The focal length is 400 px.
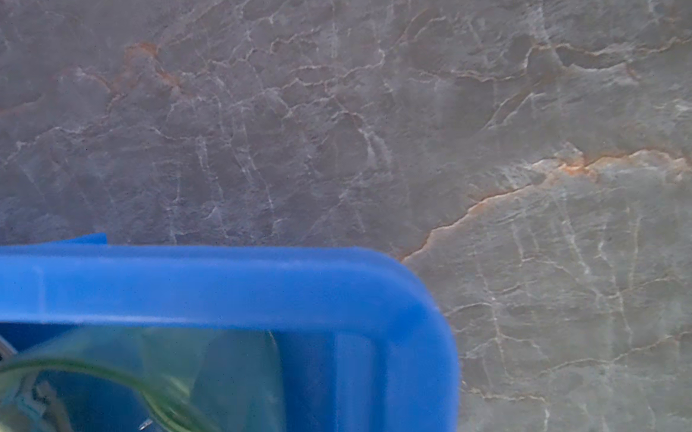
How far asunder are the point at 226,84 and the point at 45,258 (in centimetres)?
11.0

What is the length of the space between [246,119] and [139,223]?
2.40 inches

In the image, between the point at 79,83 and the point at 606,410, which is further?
the point at 606,410

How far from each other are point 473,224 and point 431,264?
2.1 cm

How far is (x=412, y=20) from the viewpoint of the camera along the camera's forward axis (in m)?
0.161

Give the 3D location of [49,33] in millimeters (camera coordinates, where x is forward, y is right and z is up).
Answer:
(151, -123, 71)

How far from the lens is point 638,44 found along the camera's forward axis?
0.168 m

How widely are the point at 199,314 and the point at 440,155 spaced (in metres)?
0.122

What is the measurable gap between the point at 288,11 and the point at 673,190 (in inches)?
6.12

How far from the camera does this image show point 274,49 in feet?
0.518

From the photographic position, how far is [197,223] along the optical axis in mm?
159

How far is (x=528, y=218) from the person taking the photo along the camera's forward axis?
6.67 inches

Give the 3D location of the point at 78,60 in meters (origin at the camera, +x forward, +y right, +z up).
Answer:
(0.152, -0.111, 0.061)

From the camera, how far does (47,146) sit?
0.153 m

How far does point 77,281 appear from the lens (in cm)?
6.3

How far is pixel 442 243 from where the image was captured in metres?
0.168

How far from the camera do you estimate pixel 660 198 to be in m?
0.173

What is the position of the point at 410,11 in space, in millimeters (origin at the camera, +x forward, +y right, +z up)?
(161, 22, 70)

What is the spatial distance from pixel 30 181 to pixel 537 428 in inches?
9.24
